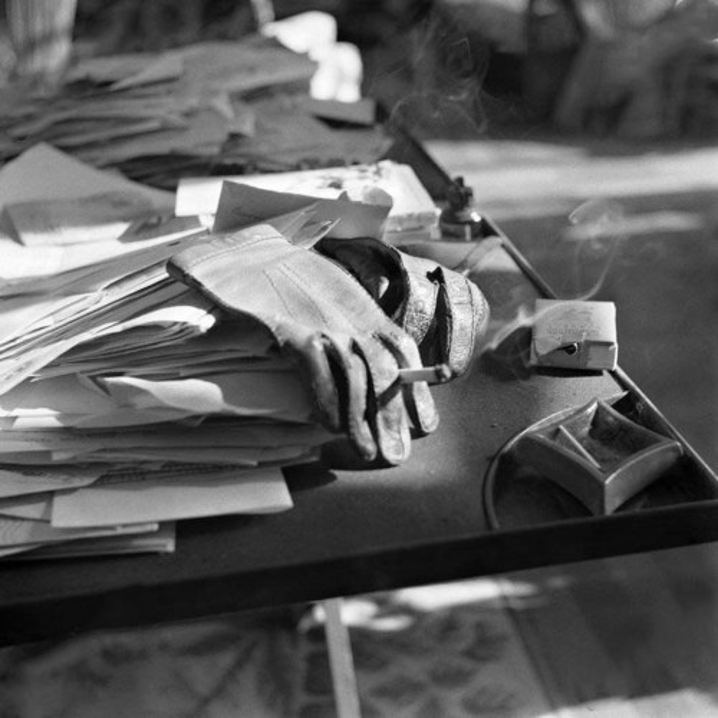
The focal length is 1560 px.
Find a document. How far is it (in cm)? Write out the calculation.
Position in the image: (330, 185)
Edges: (178, 185), (434, 203)
Span in the image = √((434 - 178)² + (203 - 185)²) = 257 px
True span ≈ 25.0 cm
Distance from the camera = focal length · true span / span in the image = 1560 · 25.0 / 257 = 151.8 cm
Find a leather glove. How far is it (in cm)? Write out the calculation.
Position in the image: (320, 335)
Edges: (211, 237), (427, 432)
Span in the image = √((427 - 211)² + (432 - 237)²) = 291 px
True span ≈ 20.5 cm
Distance from the camera = focal length · true span / span in the image = 1560 · 20.5 / 291 = 109.9 cm
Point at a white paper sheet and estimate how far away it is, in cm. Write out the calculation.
Position in the image: (173, 499)
Edges: (52, 510), (287, 490)
Span in the image = √((287 - 52)² + (510 - 490)²) = 236 px
True span ≈ 15.9 cm
Distance from the camera = focal length · true span / span in the image = 1560 · 15.9 / 236 = 105.1 cm
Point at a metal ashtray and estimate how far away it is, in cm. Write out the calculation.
Position in the image: (598, 455)
Edges: (514, 448), (674, 461)
Span in the image = √((674 - 514)² + (461 - 448)²) = 161 px
True span ≈ 11.0 cm
Distance from the camera = focal length · true span / span in the image = 1560 · 11.0 / 161 = 106.6 cm
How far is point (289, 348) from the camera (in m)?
1.06
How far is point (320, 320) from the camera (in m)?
1.10
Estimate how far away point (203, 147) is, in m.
1.68
